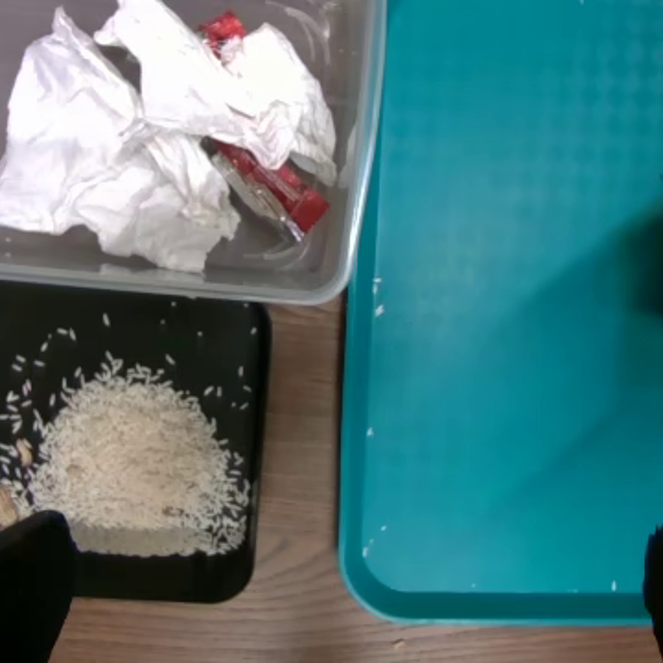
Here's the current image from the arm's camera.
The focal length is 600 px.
Tell the distance of the fingers tips to the teal tray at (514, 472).
=> 31.9 cm
